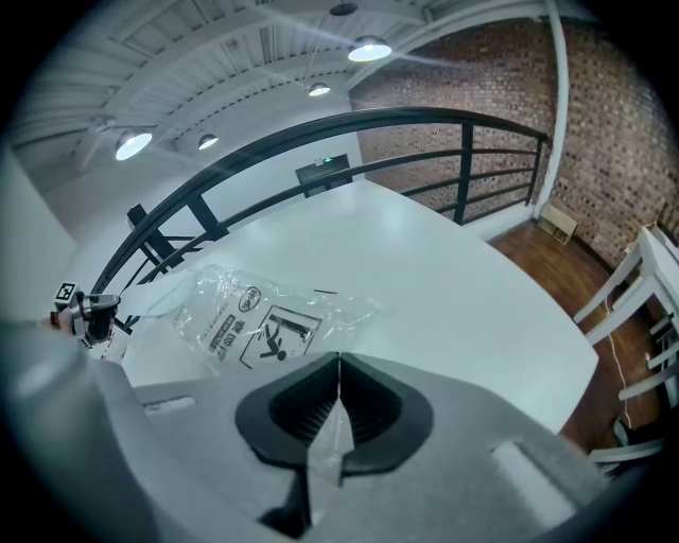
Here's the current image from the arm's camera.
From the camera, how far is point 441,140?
It's about 206.4 cm away.
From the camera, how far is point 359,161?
It's about 511.3 cm away.
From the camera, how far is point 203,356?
It's about 15.6 cm away.
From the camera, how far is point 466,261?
It's about 15.9 cm away.
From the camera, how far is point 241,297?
It's about 21.5 cm away.
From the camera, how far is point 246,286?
It's about 23.0 cm away.
